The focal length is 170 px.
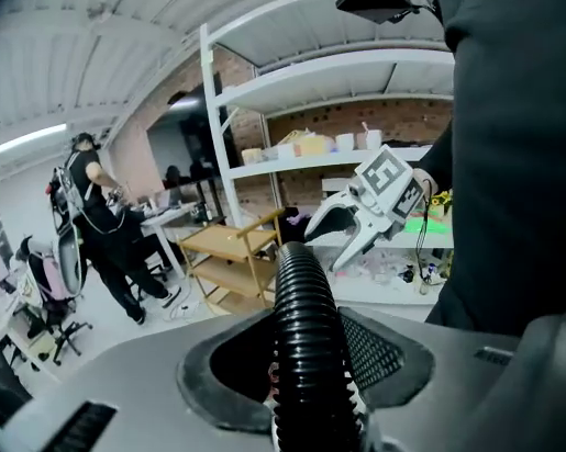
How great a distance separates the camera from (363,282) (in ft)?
3.39

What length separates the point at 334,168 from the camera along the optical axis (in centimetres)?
131.1

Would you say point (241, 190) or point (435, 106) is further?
point (241, 190)

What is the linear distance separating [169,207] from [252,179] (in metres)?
1.21

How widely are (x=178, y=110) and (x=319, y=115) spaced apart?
119.3cm

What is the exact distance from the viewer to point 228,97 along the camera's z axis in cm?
76.5

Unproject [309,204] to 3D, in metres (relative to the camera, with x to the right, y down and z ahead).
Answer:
(0.247, -0.204, 1.551)

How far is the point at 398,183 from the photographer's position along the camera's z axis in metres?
0.17

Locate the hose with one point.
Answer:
[306,316]

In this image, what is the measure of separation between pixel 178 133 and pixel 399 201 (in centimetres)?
173.5

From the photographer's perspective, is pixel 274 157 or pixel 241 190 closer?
pixel 274 157

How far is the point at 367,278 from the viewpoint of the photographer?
3.433ft

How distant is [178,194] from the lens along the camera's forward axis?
202.8cm

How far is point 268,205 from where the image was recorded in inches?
68.67

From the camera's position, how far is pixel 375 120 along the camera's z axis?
1026mm

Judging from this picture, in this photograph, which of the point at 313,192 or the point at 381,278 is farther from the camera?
the point at 313,192

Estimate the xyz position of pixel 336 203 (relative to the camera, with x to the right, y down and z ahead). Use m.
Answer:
(0.092, -0.039, 0.274)

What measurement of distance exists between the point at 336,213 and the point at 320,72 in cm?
75.6
